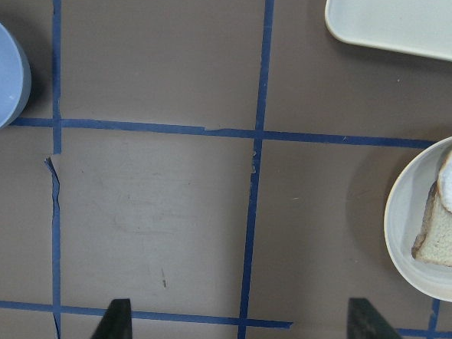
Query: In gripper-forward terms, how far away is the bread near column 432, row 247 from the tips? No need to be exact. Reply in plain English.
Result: Measured along the approach axis, the fingertips are short of the bread near column 432, row 247 by 25 centimetres.
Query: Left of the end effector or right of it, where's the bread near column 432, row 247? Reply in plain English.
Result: Relative to the end effector, the bread near column 432, row 247 falls on the right.
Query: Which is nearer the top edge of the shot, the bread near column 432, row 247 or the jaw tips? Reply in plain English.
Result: The bread near column 432, row 247 is closer to the top edge than the jaw tips.
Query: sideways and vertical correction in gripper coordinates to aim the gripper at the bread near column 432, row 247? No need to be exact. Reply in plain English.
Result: To center the bread near column 432, row 247 on the tool axis, the gripper moves 25 centimetres to the right and 5 centimetres down.
